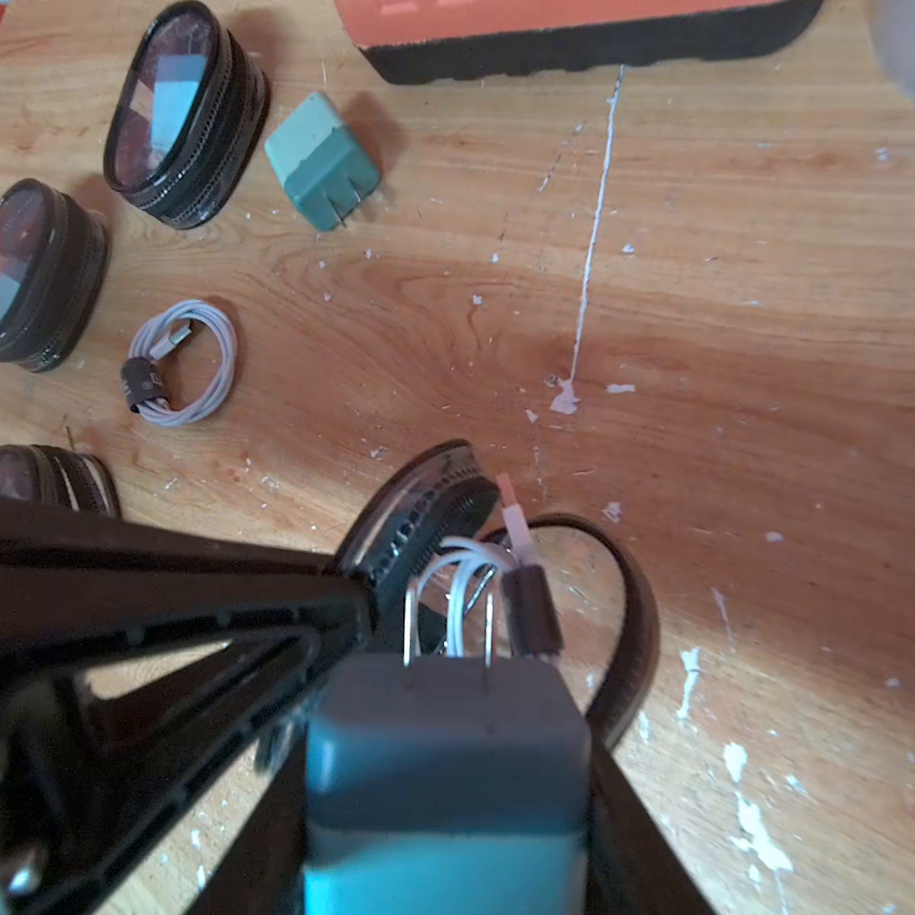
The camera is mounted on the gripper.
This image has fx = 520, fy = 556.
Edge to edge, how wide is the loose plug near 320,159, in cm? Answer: 4.0 cm
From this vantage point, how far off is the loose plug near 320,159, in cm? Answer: 24.0 cm
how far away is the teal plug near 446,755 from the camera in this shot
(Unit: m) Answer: 0.074 m
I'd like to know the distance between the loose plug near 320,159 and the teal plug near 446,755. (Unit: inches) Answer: 9.5 in
